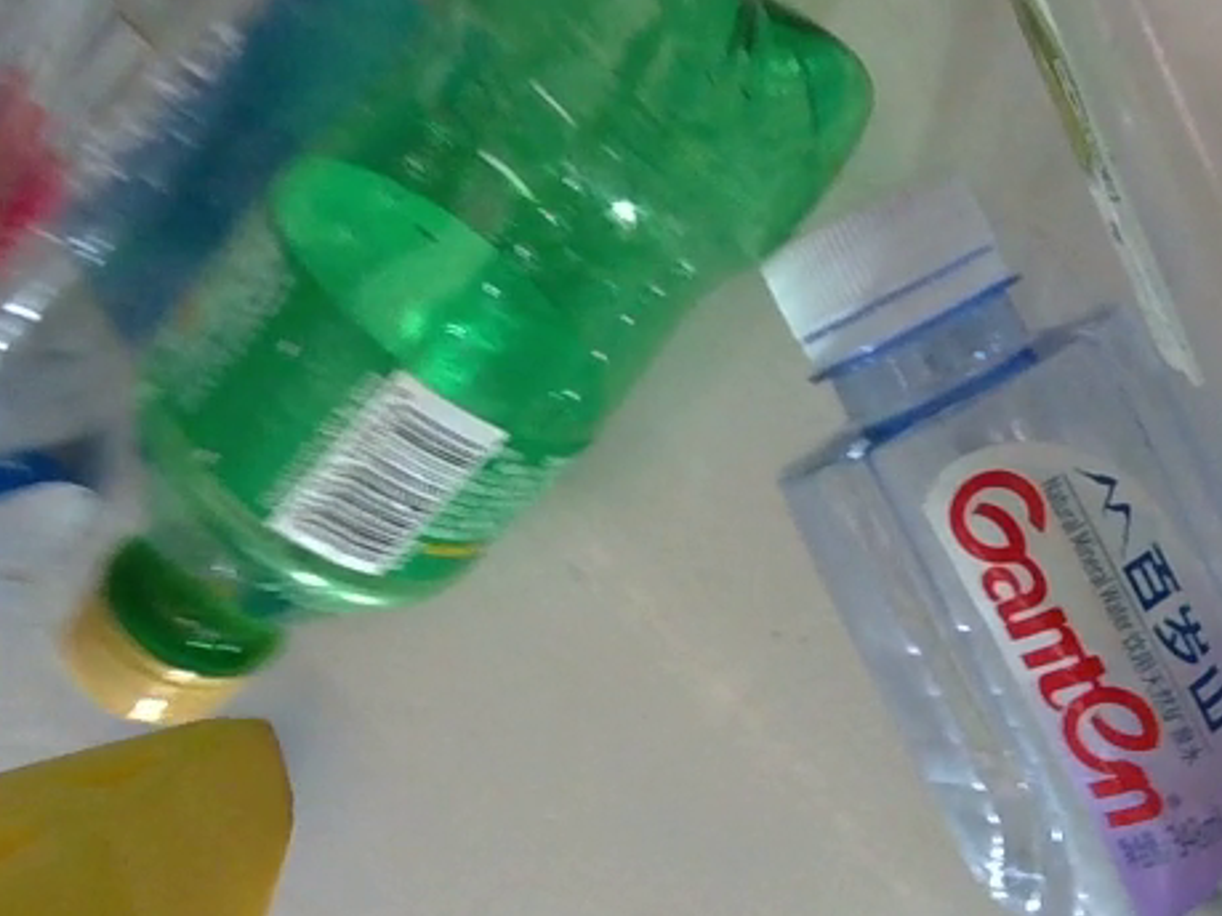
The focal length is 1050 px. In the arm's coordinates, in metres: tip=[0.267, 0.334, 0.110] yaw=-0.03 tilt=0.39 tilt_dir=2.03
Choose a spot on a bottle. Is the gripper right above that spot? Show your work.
Bottle: at (605, 126)
Going straight down, the gripper lands at: (843, 612)
Offset right in the image ≈ -0.031 m
Offset up in the image ≈ 0.063 m
Image right, in the arm's axes = (cos(yaw), sin(yaw)) = (cos(-0.03), sin(-0.03)) = (1.000, -0.030)
Image up, in the arm's axes = (-sin(yaw), cos(yaw)) = (0.030, 1.000)
Move = offset right × image right + offset up × image up = -0.031 × (1.000, -0.030) + 0.063 × (0.030, 1.000) = (-0.029, 0.064) m
Target = tip + move = (0.267, 0.334) + (-0.029, 0.064) = (0.238, 0.398) m
Length of the move = √((-0.029)² + 0.064²) = 0.070 m
Lined up (within 0.02 m)? 0.070 ≥ 0.02, so no
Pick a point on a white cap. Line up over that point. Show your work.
White cap: at (895, 264)
Going straight down, the gripper lands at: (843, 612)
Offset right in the image ≈ 0.006 m
Offset up in the image ≈ 0.045 m
Image right, in the arm's axes = (cos(yaw), sin(yaw)) = (cos(-0.03), sin(-0.03)) = (1.000, -0.030)
Image up, in the arm's axes = (-sin(yaw), cos(yaw)) = (0.030, 1.000)
Move = offset right × image right + offset up × image up = 0.006 × (1.000, -0.030) + 0.045 × (0.030, 1.000) = (0.007, 0.045) m
Target = tip + move = (0.267, 0.334) + (0.007, 0.045) = (0.274, 0.379) m
Length of the move = √(0.007² + 0.045²) = 0.046 m
Lined up already (within 0.02 m)? 0.046 ≥ 0.02, so no
